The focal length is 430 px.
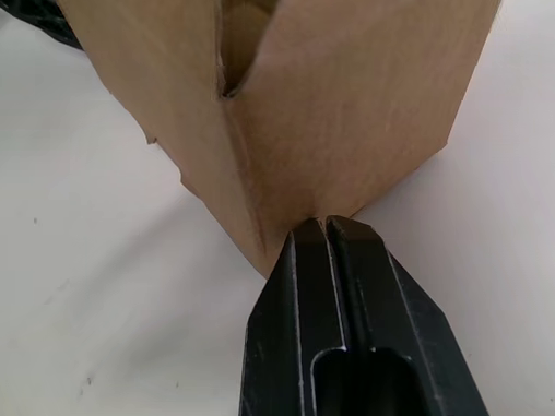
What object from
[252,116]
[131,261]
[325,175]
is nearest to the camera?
[252,116]

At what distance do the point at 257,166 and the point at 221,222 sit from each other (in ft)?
0.195

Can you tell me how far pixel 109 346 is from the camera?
11.9 centimetres

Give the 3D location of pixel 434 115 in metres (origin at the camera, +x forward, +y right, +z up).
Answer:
(0.107, 0.039, 0.023)

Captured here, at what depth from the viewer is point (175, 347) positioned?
0.116 m

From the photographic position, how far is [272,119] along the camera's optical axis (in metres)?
0.064

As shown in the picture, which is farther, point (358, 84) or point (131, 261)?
point (131, 261)

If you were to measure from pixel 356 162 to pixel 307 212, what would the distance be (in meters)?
0.015

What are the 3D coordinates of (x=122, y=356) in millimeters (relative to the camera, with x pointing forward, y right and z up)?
(117, -43, -41)

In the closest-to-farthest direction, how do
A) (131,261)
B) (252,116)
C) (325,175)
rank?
(252,116) → (325,175) → (131,261)

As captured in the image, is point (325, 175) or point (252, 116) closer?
point (252, 116)

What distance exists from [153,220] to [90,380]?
0.050 m

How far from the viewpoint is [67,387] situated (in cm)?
11.4

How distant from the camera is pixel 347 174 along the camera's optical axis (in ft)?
0.307

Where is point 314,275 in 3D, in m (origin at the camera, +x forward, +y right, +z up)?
(0.068, 0.006, -0.011)

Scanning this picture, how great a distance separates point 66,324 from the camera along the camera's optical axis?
12.4 cm

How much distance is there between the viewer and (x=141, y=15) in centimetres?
7.3

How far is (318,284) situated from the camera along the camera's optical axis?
0.220 ft

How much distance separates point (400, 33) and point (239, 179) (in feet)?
0.118

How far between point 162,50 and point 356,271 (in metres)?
0.048

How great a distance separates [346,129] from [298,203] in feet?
0.058

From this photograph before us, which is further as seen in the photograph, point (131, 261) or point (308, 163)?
point (131, 261)

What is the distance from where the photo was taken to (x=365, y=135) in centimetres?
8.7
